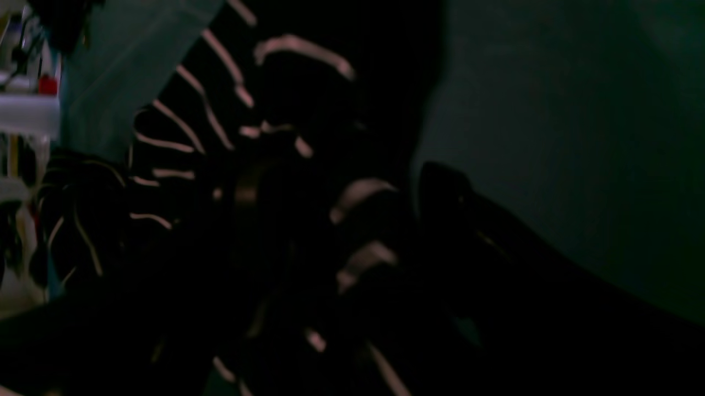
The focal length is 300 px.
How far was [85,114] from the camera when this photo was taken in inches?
15.81

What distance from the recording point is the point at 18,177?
0.785 metres

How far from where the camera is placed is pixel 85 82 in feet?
1.317

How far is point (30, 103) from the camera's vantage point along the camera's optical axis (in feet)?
1.575

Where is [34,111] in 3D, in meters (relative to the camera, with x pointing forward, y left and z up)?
(0.484, 0.521, 0.142)

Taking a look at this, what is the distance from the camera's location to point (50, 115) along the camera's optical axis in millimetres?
495

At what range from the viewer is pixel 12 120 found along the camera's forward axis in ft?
1.555

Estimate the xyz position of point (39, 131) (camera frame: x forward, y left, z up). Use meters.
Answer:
(0.498, 0.525, 0.113)

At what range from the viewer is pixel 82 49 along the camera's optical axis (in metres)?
0.412

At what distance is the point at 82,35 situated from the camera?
411 mm

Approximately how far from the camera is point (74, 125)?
431 mm

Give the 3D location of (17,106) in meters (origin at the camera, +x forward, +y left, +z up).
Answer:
(0.472, 0.536, 0.148)
